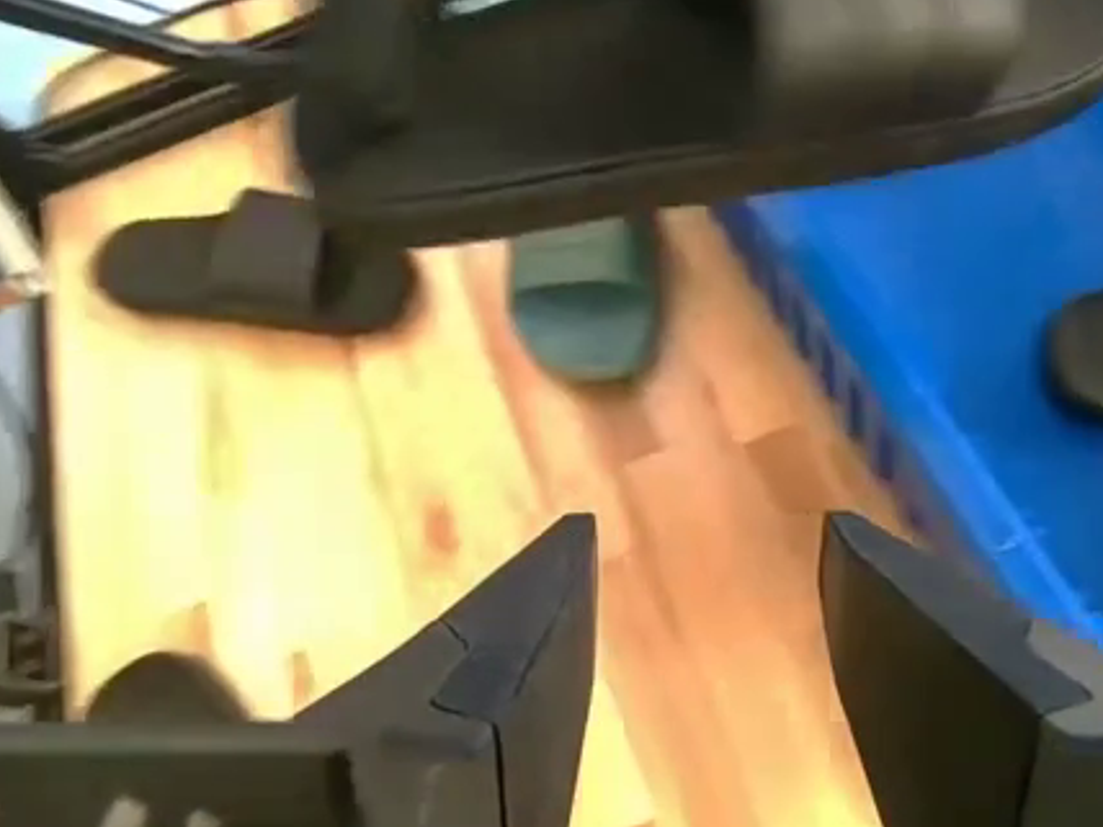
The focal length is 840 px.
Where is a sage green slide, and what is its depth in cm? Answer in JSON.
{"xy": [586, 302], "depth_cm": 55.4}
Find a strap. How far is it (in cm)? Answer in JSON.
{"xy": [266, 243], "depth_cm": 58.5}
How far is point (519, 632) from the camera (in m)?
0.071
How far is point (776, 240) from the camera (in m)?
0.350
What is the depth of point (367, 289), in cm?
59.9
